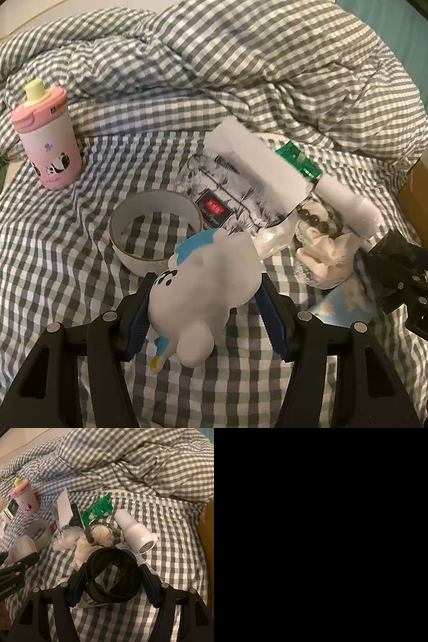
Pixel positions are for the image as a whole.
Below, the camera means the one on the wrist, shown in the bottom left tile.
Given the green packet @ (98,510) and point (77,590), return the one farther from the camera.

the green packet @ (98,510)

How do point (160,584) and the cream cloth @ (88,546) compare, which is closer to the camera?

point (160,584)

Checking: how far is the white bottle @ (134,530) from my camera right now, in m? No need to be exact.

0.16 m

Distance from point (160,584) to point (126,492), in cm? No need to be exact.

28 cm

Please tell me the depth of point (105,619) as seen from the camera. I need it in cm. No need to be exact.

11 cm

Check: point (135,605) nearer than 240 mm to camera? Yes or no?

yes

